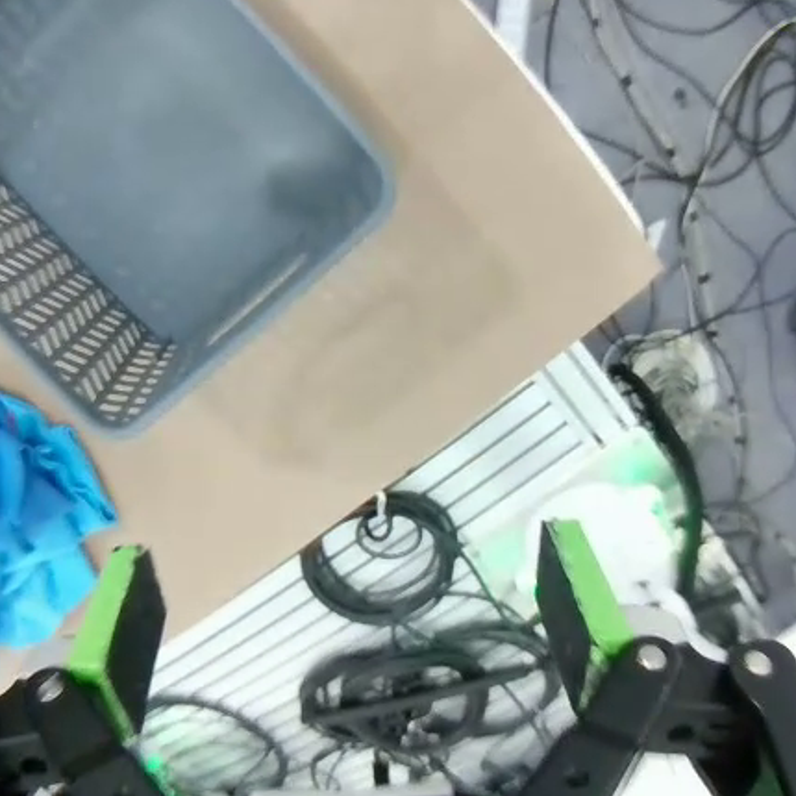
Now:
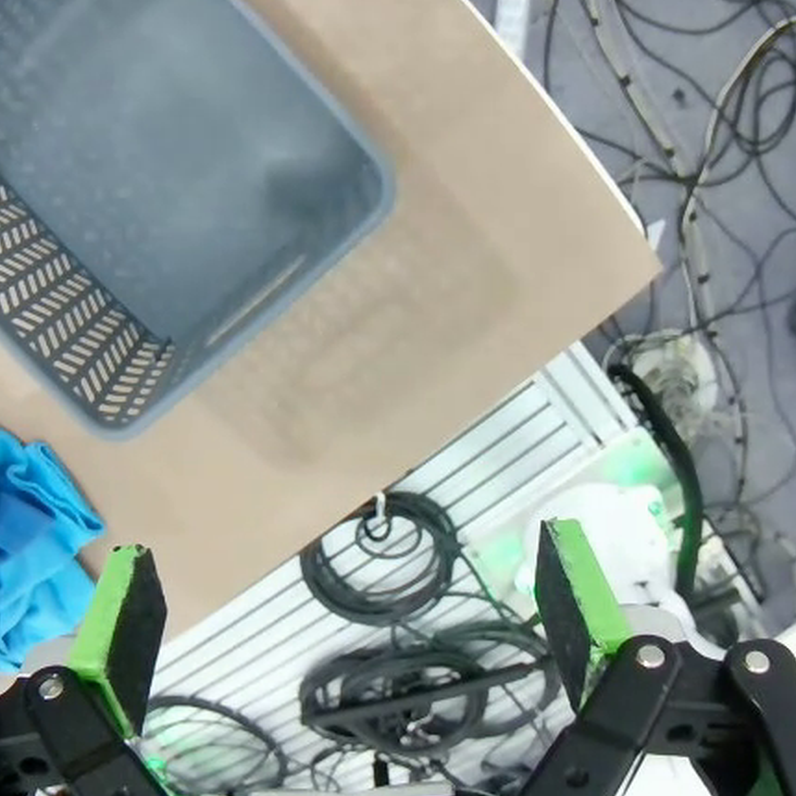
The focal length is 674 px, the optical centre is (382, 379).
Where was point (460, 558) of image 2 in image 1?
[460, 557]
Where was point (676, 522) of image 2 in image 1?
[676, 522]
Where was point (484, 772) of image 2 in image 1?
[483, 771]
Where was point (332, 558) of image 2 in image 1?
[332, 557]
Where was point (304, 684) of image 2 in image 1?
[304, 683]
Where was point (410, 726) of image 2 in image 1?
[410, 725]
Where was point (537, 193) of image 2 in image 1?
[537, 193]
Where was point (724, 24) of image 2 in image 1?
[725, 25]
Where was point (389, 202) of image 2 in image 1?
[390, 201]
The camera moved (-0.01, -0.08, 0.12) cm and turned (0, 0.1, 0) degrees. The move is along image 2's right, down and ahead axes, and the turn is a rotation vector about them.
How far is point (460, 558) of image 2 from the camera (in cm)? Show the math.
Same point in image 1: (460, 557)
Lens distortion: small
With the camera's turn undone = (460, 557) rotated by (0, -0.1, 0) degrees = (459, 557)
Shift in x = 459 - 460 = -1 px, too small to triangulate
Depth by eye ≈ 72.5 cm
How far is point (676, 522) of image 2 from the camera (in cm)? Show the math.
Same point in image 1: (676, 522)
Lens distortion: too large to triangulate
Depth by eye ≈ 66.0 cm
